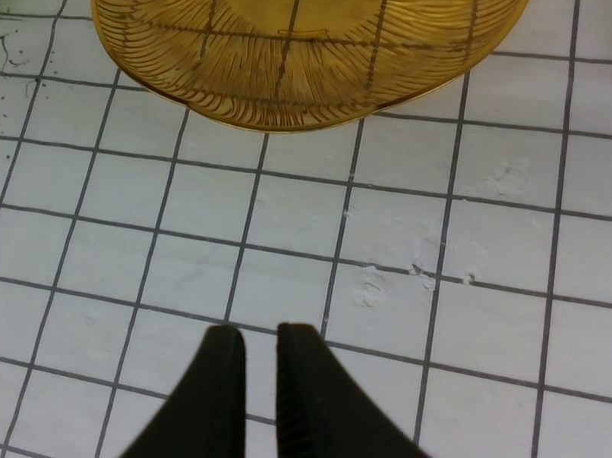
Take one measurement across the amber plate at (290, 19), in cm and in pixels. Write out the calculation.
Physical span ≈ 21.2 cm
Opposite edges: (94, 21), (516, 21)
Span in pixels = 516 - 94 = 422 px
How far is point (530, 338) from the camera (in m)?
0.308
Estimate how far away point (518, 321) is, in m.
0.311
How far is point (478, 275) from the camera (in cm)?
32.2
